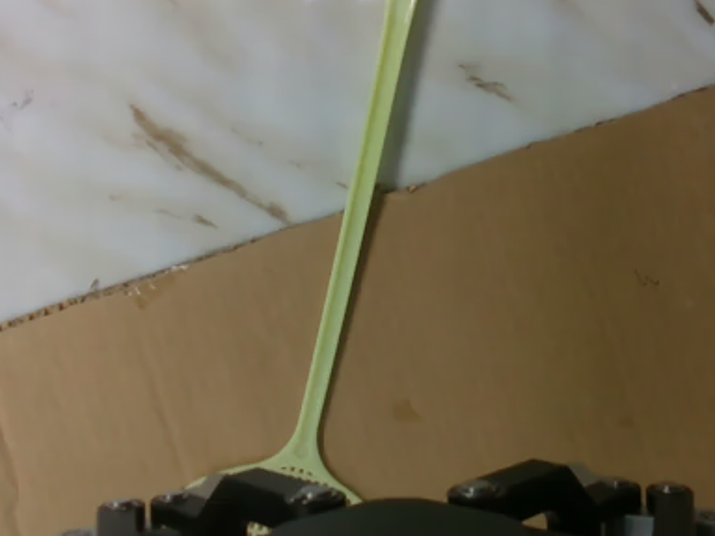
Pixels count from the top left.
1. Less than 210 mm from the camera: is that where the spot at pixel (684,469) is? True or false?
false
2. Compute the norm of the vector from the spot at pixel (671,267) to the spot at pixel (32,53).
334 mm
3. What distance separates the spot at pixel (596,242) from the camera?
411 mm
